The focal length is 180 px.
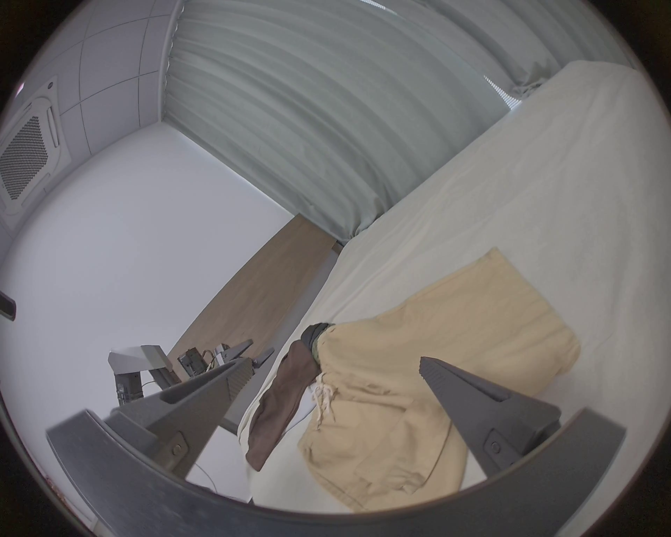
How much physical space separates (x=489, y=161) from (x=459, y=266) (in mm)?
438

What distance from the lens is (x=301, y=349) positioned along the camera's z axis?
1.881 ft

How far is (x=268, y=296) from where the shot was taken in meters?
1.050

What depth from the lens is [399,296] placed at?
41.9 cm

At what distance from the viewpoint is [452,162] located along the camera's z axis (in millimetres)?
702

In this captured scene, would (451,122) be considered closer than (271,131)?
Yes

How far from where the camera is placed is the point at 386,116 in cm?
74.9

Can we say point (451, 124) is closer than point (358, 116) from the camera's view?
Yes

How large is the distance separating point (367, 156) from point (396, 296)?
0.917 metres

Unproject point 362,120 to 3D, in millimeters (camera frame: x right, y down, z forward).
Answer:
(147, -807, 815)

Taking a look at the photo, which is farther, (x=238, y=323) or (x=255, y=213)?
(x=255, y=213)

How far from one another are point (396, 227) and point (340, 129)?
683 millimetres

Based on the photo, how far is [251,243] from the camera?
1.208 m

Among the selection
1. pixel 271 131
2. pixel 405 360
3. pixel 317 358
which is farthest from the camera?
pixel 271 131

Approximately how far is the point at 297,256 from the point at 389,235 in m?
0.713

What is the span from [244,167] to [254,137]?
272 millimetres

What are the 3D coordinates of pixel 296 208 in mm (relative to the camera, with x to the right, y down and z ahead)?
(-309, -485, 1403)

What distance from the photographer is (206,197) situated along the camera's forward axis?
3.827ft

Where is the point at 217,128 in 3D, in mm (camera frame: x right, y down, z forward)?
(-970, -1152, 1091)

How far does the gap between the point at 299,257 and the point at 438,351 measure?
1133 millimetres

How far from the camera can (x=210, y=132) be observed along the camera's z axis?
112.5 cm

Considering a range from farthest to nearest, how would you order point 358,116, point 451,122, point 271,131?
point 271,131 → point 358,116 → point 451,122

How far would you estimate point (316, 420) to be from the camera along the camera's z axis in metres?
0.315
